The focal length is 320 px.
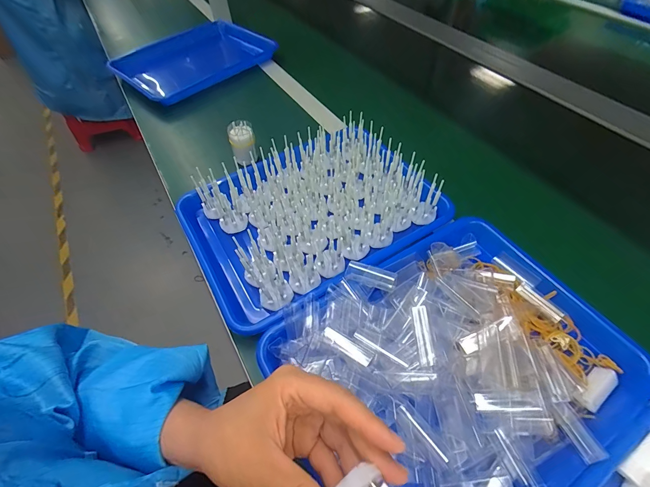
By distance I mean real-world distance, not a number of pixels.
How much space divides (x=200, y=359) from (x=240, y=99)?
24.54 inches

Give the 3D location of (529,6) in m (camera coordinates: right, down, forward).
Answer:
(0.796, -0.920, 1.226)

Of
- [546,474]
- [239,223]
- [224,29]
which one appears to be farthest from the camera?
[224,29]

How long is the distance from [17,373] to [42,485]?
0.11 meters

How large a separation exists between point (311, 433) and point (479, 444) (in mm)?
154

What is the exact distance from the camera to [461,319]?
1.044 ft

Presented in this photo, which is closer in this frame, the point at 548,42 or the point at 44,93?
the point at 548,42

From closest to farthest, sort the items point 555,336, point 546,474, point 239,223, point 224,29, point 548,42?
point 546,474, point 555,336, point 239,223, point 224,29, point 548,42

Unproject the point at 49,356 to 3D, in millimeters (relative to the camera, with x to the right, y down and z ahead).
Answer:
(-217, 89, 249)

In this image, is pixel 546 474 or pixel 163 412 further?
pixel 546 474

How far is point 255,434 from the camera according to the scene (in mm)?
191

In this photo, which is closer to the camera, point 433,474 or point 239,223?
point 433,474

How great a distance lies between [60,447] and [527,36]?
179.7cm

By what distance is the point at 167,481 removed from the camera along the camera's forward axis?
22.2 centimetres

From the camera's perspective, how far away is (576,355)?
32.8 cm

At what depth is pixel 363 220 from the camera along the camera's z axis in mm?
432

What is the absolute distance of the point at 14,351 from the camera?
9.51 inches

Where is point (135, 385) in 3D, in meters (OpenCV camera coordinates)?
(-0.151, 0.113, 0.251)

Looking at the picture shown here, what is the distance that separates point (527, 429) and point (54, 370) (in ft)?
1.27

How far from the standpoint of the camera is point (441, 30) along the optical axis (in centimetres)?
138.6

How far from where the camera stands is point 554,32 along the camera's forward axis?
1265 mm

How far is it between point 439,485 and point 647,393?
0.21m

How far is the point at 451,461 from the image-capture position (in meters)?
0.27
